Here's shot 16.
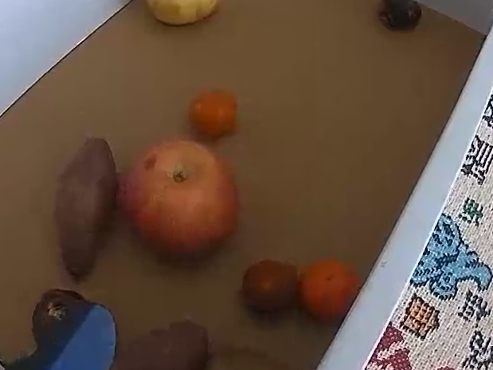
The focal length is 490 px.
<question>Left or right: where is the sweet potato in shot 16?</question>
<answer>left</answer>
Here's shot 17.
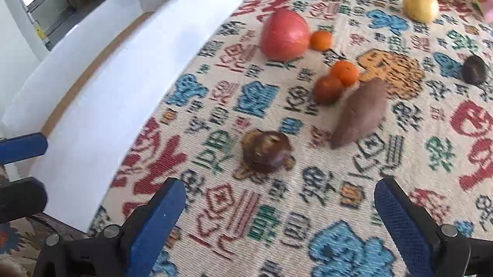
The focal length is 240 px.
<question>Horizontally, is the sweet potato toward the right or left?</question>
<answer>right</answer>
